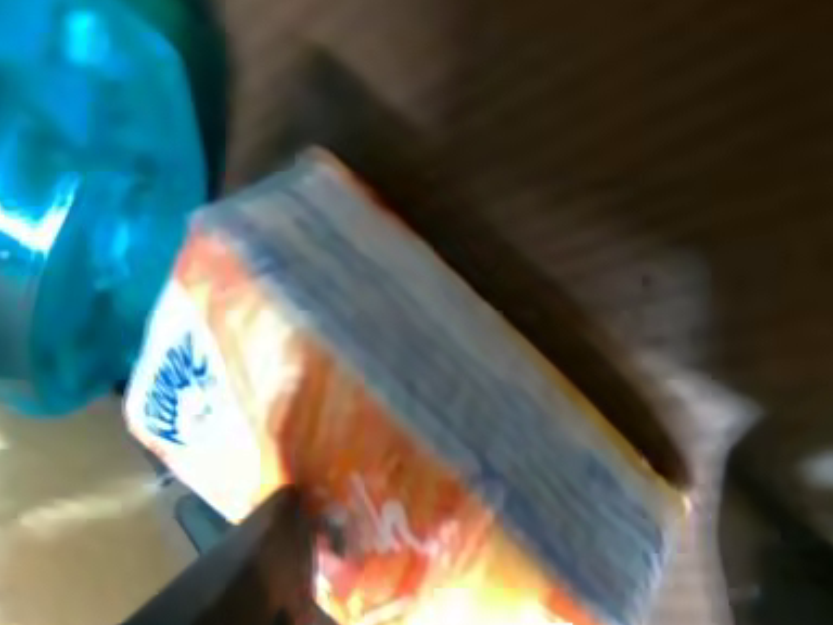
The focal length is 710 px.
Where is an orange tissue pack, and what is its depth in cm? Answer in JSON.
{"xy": [395, 480], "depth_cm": 8.2}
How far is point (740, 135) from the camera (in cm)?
7.4
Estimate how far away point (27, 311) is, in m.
0.103
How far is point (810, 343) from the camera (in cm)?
8.0
